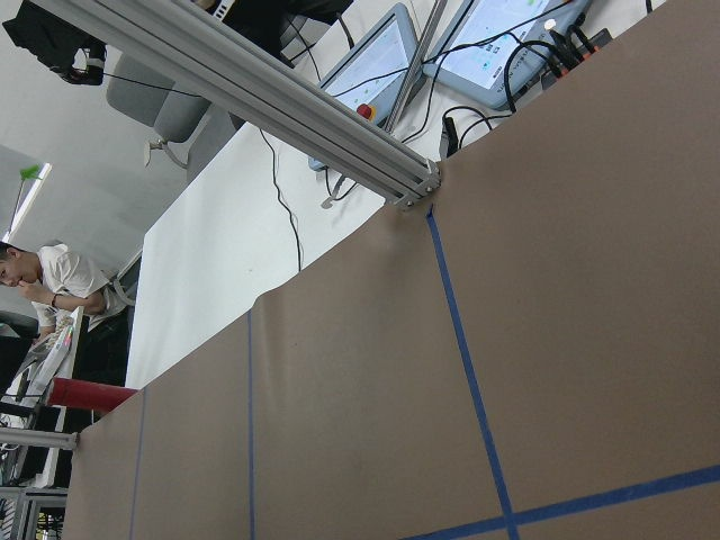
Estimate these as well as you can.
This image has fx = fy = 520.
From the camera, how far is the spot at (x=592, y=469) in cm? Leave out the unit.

41.7

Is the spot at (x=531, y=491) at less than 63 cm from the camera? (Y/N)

Y

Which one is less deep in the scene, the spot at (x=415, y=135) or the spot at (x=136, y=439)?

spot at (x=415, y=135)

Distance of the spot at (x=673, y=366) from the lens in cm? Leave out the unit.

39.6

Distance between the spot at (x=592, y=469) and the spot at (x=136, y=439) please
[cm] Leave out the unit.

93.9

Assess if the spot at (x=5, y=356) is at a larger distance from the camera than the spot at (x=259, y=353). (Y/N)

Y

